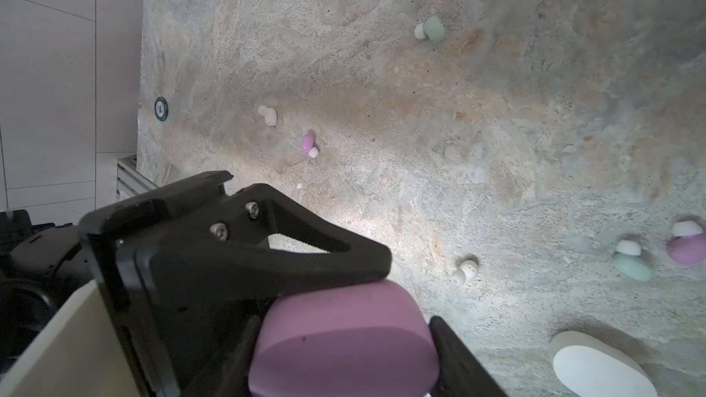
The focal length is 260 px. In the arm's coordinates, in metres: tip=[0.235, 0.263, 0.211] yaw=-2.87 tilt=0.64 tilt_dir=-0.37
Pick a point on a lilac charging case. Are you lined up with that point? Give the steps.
Lilac charging case: pixel (345, 341)
Where the gripper would land if lowered straight down: (335, 332)
Gap right in the picture ≈ 0.012 m
Gap up in the picture ≈ 0.010 m (as if seen from straight overhead; perspective puts the point's pixel below the landing spot)
Picture right, in the arm's axes = (cos(yaw), sin(yaw)) = (cos(-2.87), sin(-2.87)) = (-0.963, -0.268)
Picture up, in the arm's axes = (-sin(yaw), cos(yaw)) = (0.268, -0.963)
Move = gap right * picture right + gap up * picture up = 0.012 * (-0.963, -0.268) + 0.010 * (0.268, -0.963) = (-0.009, -0.013) m
Goal = tip + move = (0.235, 0.263) + (-0.009, -0.013) = (0.226, 0.250) m
Distance to move = sqrt((-0.009)^2 + (-0.013)^2) = 0.016 m
Lined up (within 0.02 m)? 0.016 < 0.02, so yes
